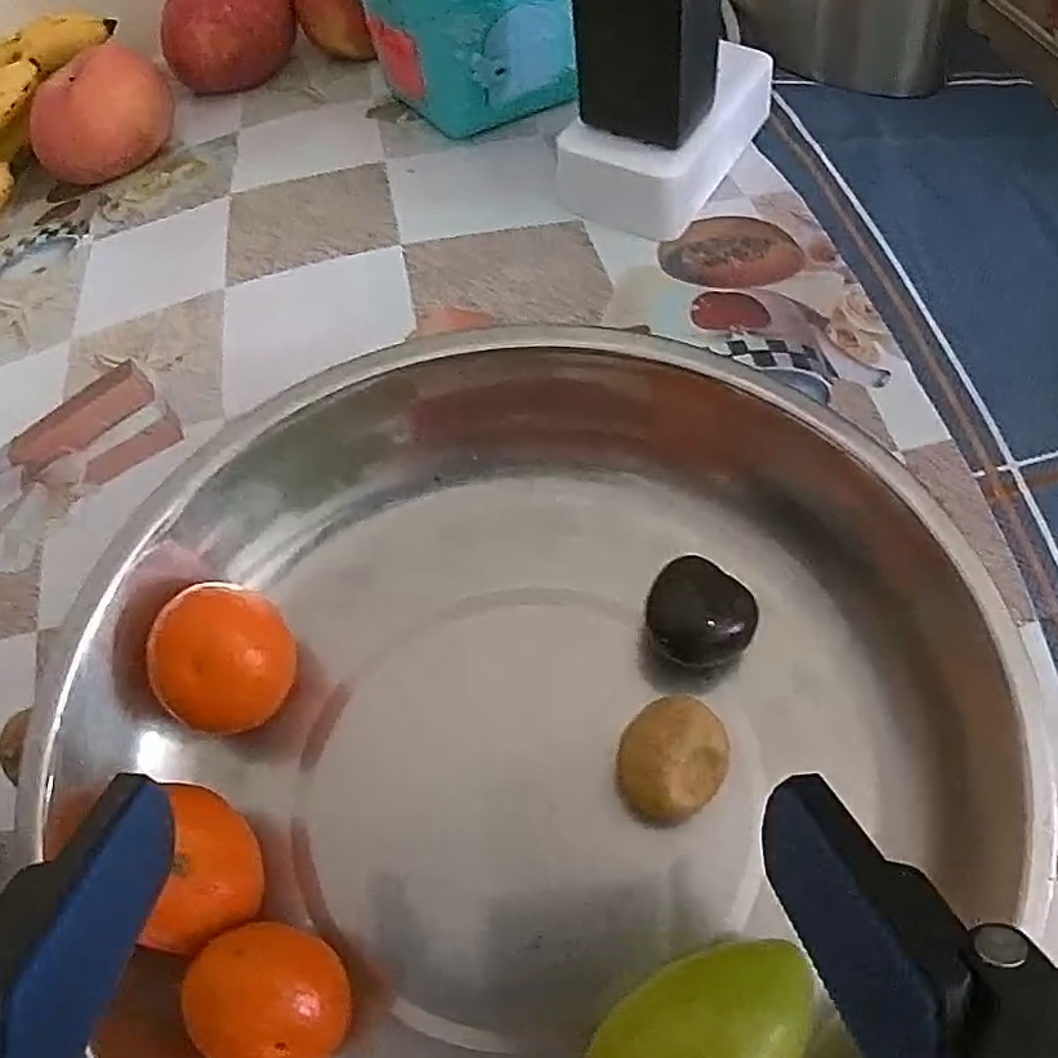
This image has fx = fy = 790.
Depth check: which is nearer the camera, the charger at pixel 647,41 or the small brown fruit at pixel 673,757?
the small brown fruit
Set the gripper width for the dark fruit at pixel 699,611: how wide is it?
27mm
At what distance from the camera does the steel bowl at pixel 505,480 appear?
215mm
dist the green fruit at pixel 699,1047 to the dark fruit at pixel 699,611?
96mm
